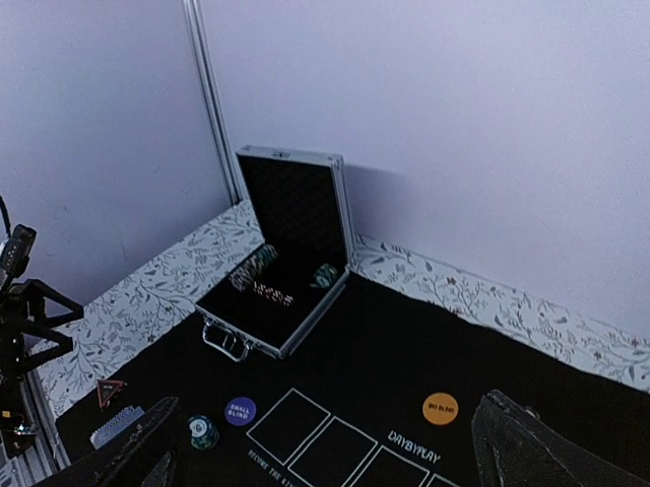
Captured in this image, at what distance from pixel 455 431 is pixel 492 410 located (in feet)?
1.20

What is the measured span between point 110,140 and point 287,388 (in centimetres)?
64.3

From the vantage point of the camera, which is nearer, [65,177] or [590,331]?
[590,331]

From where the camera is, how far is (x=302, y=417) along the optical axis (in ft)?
1.39

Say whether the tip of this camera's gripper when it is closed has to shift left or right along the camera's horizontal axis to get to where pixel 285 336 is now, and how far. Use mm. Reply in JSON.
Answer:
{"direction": "left", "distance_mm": 64}

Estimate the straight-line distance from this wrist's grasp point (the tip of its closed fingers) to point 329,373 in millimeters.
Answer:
408

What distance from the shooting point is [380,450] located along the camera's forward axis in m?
0.37

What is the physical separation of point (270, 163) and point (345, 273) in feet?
0.76

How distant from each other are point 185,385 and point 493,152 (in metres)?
0.59

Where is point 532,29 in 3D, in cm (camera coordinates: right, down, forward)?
(26.6, -27.4, 33.4)

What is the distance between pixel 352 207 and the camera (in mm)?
725

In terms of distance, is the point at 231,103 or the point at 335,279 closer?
the point at 335,279

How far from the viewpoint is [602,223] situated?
0.40 metres

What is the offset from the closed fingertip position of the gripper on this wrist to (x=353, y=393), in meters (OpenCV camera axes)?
(0.036, 0.157, 0.353)

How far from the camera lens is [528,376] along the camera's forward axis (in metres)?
0.41

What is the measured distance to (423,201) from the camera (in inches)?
23.66

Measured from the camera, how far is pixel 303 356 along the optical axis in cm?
50.7

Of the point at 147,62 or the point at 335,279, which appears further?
the point at 147,62

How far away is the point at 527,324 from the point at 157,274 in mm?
748

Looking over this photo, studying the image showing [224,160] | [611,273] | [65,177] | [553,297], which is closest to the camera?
[611,273]

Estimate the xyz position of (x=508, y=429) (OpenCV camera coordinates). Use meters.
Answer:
(0.049, 0.051, 0.075)

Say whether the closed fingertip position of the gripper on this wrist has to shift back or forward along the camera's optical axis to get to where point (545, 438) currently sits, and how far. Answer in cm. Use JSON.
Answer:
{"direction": "back", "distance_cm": 3.3}

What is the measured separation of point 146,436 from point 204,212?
0.92 m

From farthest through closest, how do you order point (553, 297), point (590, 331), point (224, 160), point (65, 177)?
point (224, 160) → point (65, 177) → point (553, 297) → point (590, 331)

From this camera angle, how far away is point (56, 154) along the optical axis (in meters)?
0.56

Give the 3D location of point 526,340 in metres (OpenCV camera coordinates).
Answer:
(0.315, 0.156, 0.469)

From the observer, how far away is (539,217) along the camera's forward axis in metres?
0.47
